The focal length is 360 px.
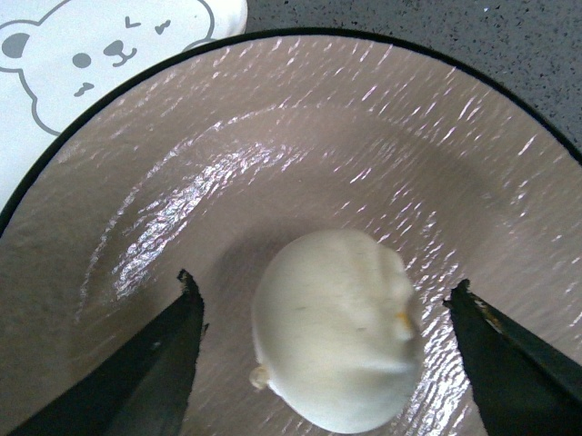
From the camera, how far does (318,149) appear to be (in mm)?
148

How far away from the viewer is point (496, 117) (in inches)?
5.25

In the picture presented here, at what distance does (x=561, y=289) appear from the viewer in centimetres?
12.5

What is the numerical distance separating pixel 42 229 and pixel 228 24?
0.15m

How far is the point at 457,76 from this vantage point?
0.439ft

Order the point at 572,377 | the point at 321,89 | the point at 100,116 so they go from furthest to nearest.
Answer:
the point at 321,89 → the point at 100,116 → the point at 572,377

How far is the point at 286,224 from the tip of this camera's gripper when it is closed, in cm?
4.7

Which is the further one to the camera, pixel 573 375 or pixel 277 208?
pixel 277 208

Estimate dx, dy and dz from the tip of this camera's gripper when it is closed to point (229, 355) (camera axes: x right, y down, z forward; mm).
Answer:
(-30, 25, 26)

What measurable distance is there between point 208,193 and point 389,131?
0.08 meters

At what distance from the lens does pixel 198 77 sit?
0.431 ft

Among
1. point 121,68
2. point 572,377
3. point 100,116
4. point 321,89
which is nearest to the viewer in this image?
point 572,377

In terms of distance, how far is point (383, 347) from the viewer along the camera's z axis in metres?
0.09

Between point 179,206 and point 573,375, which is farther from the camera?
point 179,206

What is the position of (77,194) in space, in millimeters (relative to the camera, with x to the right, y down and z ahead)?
(-71, -10, 120)

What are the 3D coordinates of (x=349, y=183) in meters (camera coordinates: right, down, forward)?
(0.024, -0.016, 0.148)

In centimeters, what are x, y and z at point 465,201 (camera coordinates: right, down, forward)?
(6.8, -0.9, 14.1)

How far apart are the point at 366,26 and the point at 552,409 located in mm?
202

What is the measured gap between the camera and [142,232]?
13.3 cm

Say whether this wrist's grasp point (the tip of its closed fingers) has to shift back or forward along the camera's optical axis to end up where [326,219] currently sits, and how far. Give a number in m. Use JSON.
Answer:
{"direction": "forward", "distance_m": 0.043}

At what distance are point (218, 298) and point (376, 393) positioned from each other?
6.7 centimetres

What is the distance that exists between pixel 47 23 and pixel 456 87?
0.731 feet

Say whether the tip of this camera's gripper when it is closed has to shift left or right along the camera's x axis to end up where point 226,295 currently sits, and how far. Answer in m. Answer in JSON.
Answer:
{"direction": "left", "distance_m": 0.032}

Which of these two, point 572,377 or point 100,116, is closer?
point 572,377

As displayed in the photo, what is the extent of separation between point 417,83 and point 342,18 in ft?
0.32

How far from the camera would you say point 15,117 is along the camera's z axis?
0.609 feet

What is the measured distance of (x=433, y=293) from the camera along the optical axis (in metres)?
0.14
